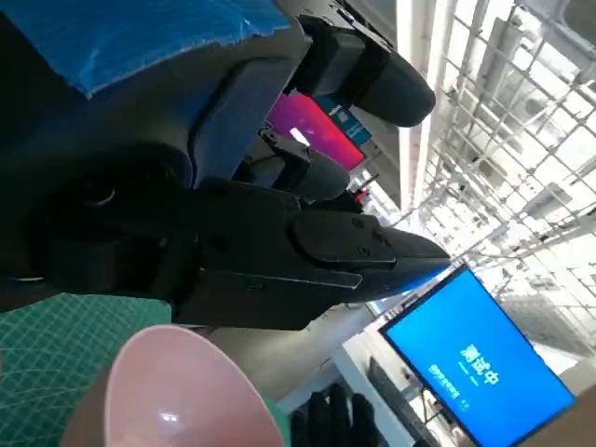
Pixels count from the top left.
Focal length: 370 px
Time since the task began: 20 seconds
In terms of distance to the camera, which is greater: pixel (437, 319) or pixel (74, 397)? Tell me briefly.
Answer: That would be pixel (437, 319).
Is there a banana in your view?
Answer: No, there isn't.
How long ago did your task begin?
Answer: 20 seconds ago
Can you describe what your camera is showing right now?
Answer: Black robotic fingers with blue tape above them reach across the view, with a pink rounded object on a green gridded surface below, a blue lit screen with white writing on the right, and a white ceiling grid overhead.
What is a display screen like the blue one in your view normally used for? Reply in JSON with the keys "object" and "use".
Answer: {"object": "display screen", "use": "showing text, images or video"}
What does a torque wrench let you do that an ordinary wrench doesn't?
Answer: It lets you tighten a bolt or nut to a specific torque.
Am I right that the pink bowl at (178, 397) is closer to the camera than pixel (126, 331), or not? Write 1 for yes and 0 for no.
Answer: 1
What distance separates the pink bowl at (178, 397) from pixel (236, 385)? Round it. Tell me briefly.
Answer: I get 0.05 metres.
